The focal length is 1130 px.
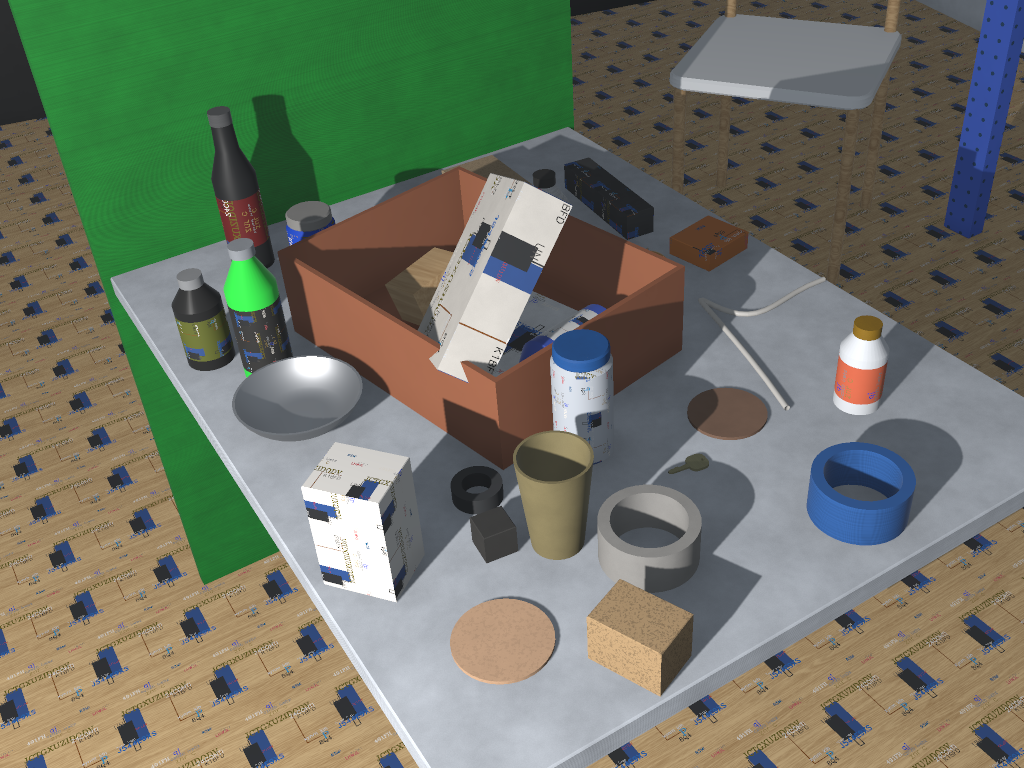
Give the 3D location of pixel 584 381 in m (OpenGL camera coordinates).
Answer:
(0.074, 0.003, -1.151)

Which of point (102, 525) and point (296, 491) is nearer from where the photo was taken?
point (296, 491)

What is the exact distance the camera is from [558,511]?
1.07m

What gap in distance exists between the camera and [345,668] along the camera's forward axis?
1825 millimetres

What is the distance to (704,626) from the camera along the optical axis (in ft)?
3.42

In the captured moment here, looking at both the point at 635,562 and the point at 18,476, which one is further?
the point at 18,476

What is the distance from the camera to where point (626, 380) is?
1.33m

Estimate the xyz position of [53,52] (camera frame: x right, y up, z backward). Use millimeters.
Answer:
(-577, 417, -1423)

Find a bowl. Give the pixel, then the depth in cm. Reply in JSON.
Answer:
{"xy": [297, 397], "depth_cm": 135.3}

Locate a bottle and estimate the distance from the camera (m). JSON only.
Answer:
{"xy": [861, 367], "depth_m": 1.228}

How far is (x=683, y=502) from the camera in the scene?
1105 mm

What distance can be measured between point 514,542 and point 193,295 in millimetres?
526

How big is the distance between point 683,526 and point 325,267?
60.7 centimetres

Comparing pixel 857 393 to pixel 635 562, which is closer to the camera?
pixel 635 562

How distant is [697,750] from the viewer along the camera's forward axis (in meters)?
1.66

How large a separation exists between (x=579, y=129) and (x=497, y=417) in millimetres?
2335

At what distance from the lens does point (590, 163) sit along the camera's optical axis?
1.71 meters

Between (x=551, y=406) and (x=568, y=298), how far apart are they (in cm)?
28.2

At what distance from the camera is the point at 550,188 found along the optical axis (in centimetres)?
147.8
